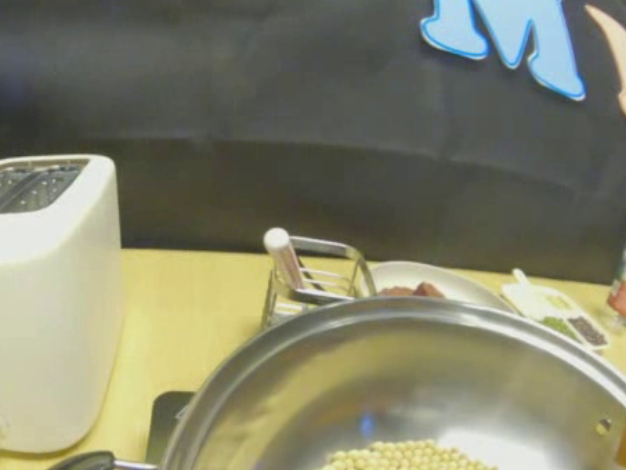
Checking: how far is the spot at pixel 430,346 from my camera right now?
Estimated at 261 millimeters.
whether the spot at pixel 386,371 is farther from the viewer than the spot at pixel 125,15
Return a boolean.
false
What depth would a depth sensor at the camera report for the spot at pixel 6,365?
That's 182 millimeters.
